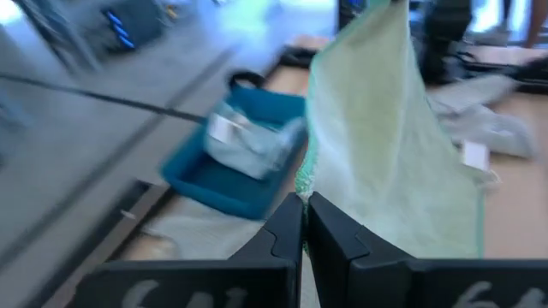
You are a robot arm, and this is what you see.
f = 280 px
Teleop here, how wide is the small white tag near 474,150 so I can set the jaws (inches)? 1.5 inches
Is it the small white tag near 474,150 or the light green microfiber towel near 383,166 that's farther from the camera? the small white tag
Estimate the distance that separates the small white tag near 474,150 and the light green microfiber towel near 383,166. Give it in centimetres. 35.5 centimetres
